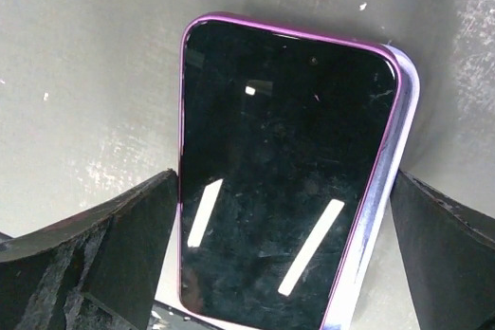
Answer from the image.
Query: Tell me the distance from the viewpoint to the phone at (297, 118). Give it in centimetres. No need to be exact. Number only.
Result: 12
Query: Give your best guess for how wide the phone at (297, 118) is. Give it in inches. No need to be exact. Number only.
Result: 3
